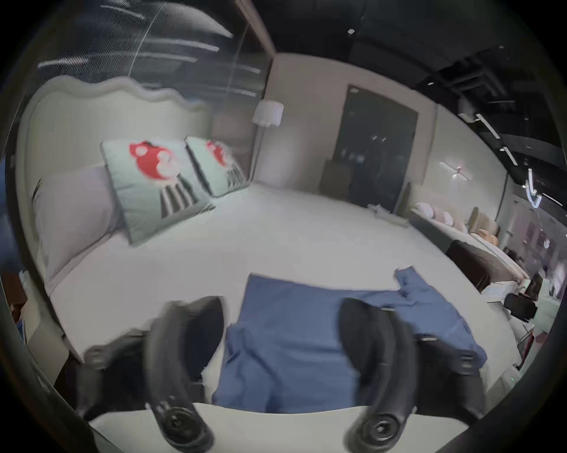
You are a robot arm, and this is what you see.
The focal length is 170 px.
From the lens, the point at (348,95) is about 2.146 meters away.
From where the picture was taken, the point at (423,221) is about 1.999 meters away.
The point at (335,351) and the point at (405,245) are 0.777 meters apart.
Comparing how far the point at (392,167) and the point at (405,245) are from the camera, the farther is the point at (392,167).
A straight line from the point at (392,167) to the point at (302,338) would be 3.206 meters long.
